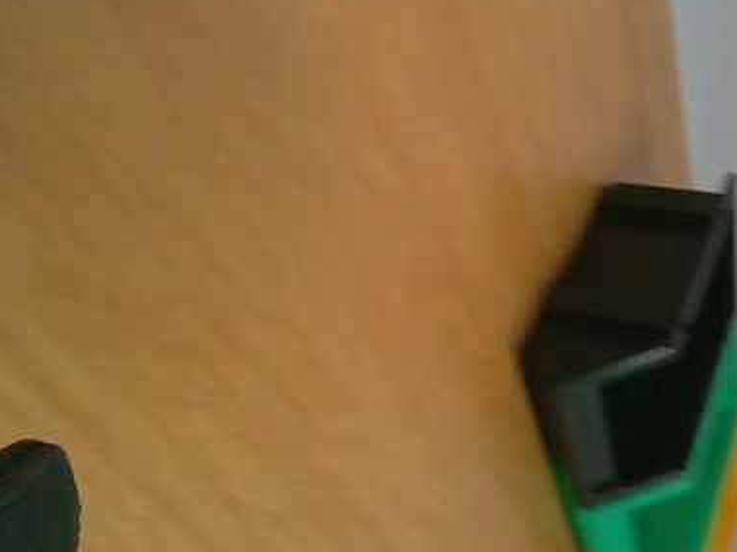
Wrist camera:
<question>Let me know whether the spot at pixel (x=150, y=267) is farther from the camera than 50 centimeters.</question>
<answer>Nope.</answer>
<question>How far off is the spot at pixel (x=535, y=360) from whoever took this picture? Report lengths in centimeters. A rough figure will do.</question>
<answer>39 centimeters.</answer>
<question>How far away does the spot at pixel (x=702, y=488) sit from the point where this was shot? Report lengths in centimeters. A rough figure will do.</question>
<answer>55 centimeters.</answer>
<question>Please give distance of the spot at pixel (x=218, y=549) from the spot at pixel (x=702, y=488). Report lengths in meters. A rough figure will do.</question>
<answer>0.43 meters.</answer>
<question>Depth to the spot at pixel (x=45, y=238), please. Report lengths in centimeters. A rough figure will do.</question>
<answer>18 centimeters.</answer>
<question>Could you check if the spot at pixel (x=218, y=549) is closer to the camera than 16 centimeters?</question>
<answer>Nope.</answer>
